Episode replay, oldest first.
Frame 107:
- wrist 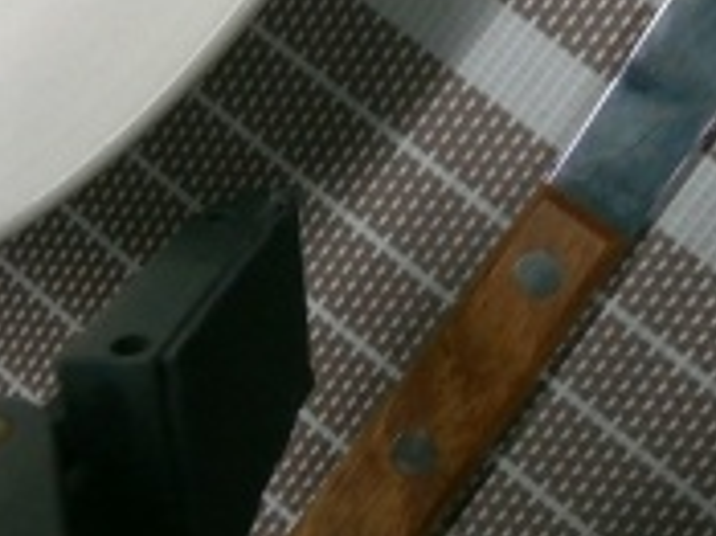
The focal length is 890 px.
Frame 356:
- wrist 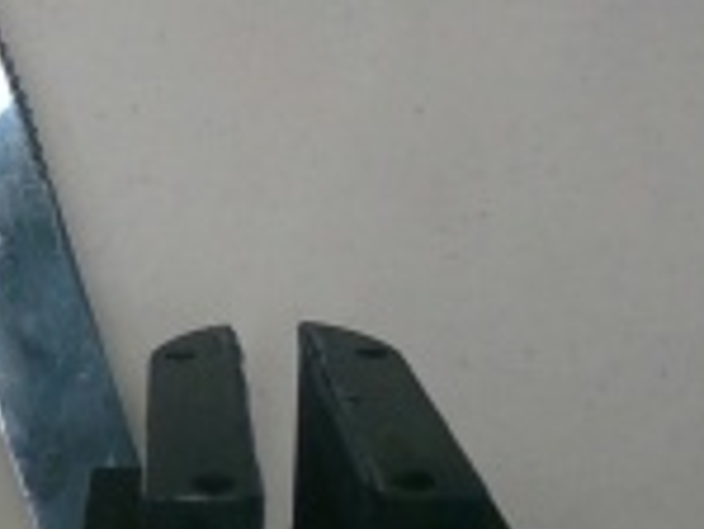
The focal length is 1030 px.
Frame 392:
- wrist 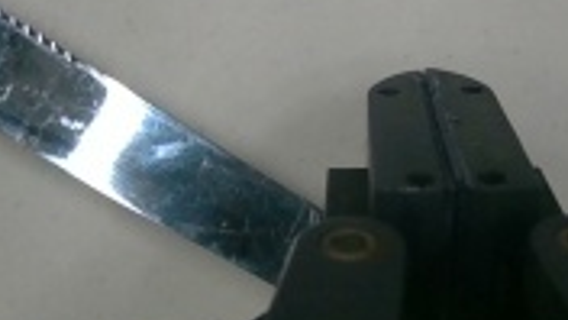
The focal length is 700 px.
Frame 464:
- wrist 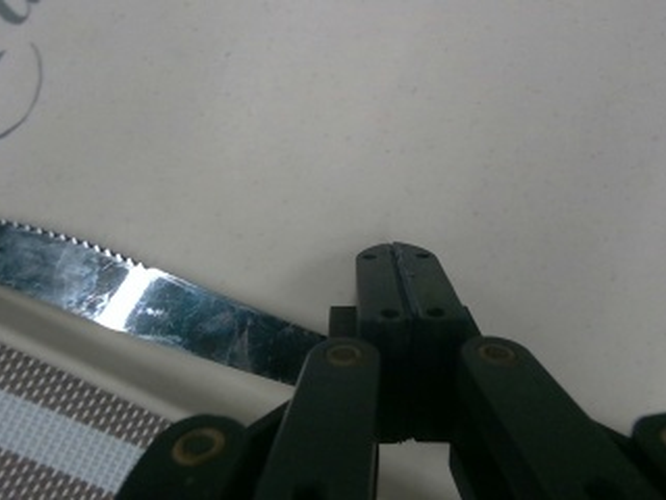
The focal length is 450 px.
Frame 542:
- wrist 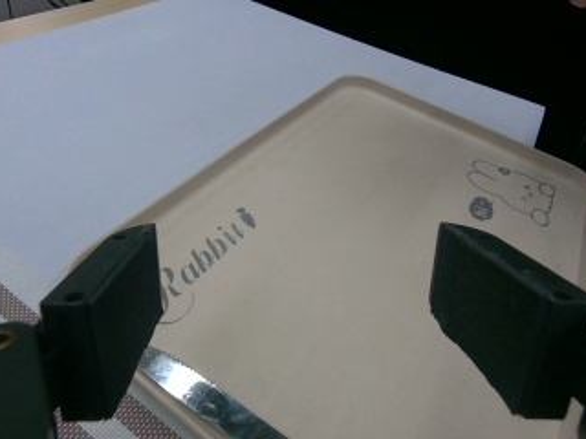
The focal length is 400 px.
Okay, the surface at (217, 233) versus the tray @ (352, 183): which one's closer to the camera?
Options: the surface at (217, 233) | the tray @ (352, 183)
the surface at (217, 233)
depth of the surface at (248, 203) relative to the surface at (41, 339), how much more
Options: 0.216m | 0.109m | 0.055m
0.216m
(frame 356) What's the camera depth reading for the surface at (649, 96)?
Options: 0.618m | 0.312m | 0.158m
0.158m
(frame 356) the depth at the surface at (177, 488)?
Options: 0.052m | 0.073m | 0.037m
0.073m
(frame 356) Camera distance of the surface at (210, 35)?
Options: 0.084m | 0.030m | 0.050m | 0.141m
0.141m
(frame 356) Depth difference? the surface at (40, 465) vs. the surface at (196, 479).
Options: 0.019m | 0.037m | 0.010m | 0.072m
0.037m
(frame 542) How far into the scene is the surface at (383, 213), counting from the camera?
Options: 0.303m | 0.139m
0.303m
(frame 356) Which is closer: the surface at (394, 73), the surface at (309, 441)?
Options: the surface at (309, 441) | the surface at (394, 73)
the surface at (309, 441)
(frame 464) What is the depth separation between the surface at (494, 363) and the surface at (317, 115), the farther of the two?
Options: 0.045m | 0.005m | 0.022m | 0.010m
0.045m
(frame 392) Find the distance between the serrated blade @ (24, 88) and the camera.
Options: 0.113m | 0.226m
0.113m
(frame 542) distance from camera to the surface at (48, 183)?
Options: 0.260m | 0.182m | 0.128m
0.260m
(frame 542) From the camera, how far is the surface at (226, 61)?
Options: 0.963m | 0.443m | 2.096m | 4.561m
0.443m
